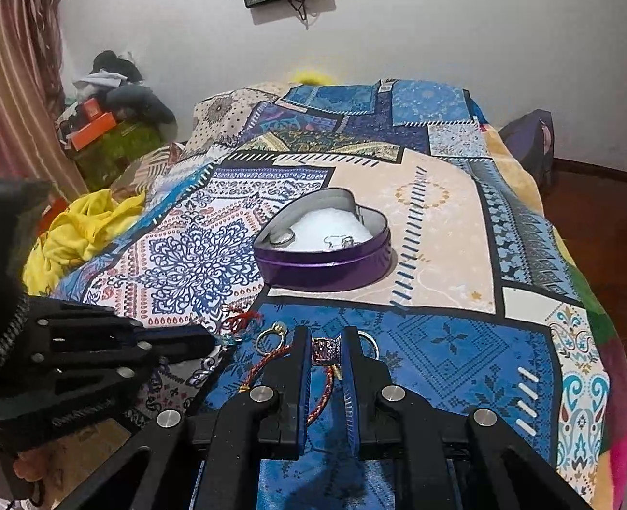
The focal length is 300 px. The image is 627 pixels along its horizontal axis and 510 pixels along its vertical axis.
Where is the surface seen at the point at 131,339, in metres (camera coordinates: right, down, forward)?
(-0.103, 0.047, 0.142)

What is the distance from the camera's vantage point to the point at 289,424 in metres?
0.068

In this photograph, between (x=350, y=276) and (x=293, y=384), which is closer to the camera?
(x=293, y=384)

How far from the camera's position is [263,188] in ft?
1.145

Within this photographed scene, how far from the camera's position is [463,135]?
546 mm

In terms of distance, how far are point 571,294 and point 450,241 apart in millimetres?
113

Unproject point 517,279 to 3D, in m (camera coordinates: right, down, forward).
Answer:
(0.144, 0.017, 0.176)

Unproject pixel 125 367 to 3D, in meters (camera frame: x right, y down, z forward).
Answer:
(-0.090, 0.052, 0.114)

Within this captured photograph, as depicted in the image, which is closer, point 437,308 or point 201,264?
point 437,308

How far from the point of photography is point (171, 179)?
647mm

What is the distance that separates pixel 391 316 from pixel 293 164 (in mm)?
255

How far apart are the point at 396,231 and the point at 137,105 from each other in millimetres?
1804

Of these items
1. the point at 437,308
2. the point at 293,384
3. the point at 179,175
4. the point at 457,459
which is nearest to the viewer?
the point at 457,459

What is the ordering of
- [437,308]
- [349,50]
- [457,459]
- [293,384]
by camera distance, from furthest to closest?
1. [349,50]
2. [437,308]
3. [293,384]
4. [457,459]

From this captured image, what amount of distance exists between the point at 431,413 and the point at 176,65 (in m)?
1.928

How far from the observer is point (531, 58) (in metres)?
0.913

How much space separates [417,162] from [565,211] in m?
1.270

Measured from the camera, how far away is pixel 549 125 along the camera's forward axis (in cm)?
92.7

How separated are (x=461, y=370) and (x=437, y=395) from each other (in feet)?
0.063

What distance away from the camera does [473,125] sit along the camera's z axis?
1.817 ft

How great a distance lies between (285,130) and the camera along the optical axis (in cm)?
44.0

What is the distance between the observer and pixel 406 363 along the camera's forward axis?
0.150 metres

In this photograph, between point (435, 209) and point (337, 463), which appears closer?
point (337, 463)
